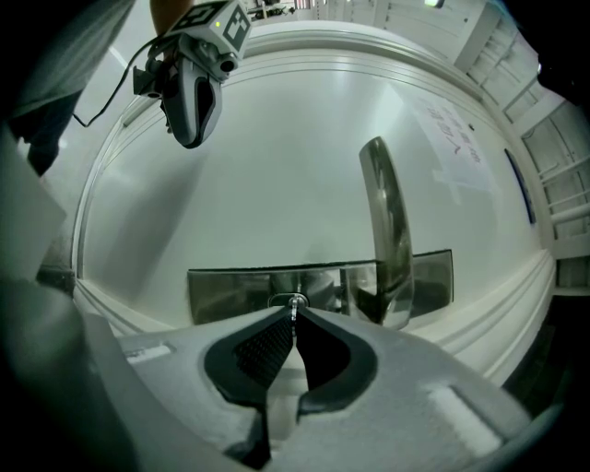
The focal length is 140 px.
Which is the closer of the two, the spot at pixel (x=366, y=150) or the spot at pixel (x=193, y=171)?
The spot at pixel (x=366, y=150).

Where along the depth axis is the spot at pixel (x=276, y=235), counting from the camera?
About 14 cm.

How much distance separates the camera from the spot at pixel (x=264, y=159)?
About 16 cm.

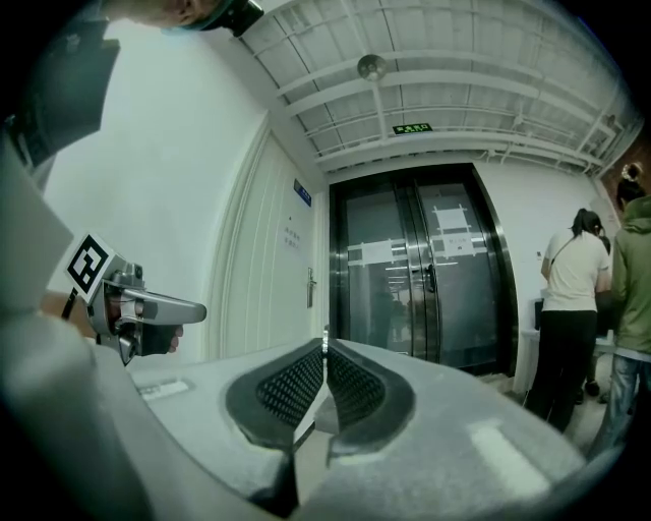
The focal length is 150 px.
Which is the closer of the two, the spot at pixel (x=368, y=119) or the spot at pixel (x=289, y=333)?
The spot at pixel (x=289, y=333).

Where along the depth axis is the spot at pixel (x=410, y=253), counting from the camera?
About 141 cm.

How much distance separates the camera from the spot at pixel (x=236, y=312)?
About 59 cm.

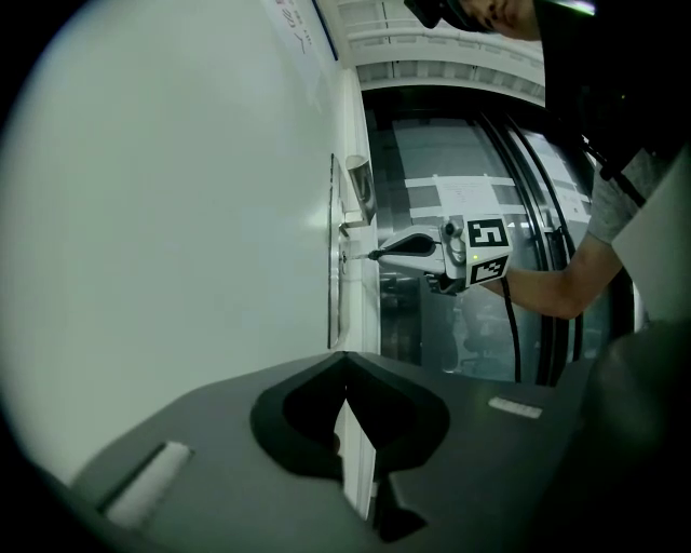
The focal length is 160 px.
Which is the closer of the two, the spot at pixel (x=289, y=358) or the spot at pixel (x=211, y=239)?
The spot at pixel (x=211, y=239).

Where along the depth axis is the spot at pixel (x=302, y=220), counting from the camera?
About 17 cm.

How much distance separates the camera from the spot at pixel (x=278, y=188)?
About 13 cm.

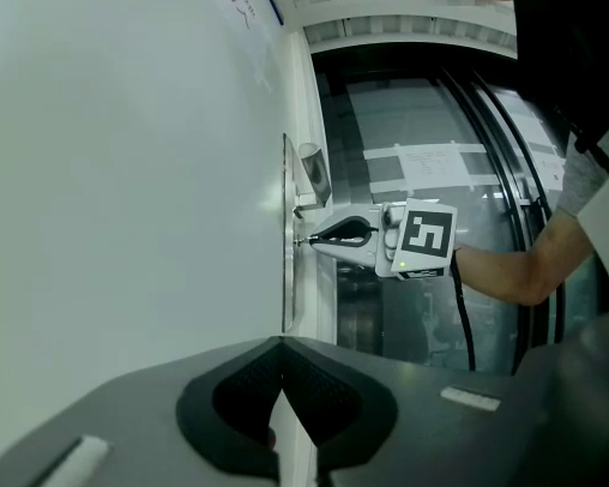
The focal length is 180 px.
Which is the closer of the two, the spot at pixel (x=181, y=104) or the spot at pixel (x=321, y=206)?
The spot at pixel (x=181, y=104).

Where along the depth axis is the spot at pixel (x=313, y=100), counting from the camera?
About 48 cm.

How much distance separates the camera from the spot at pixel (x=377, y=133)?
About 81 cm.

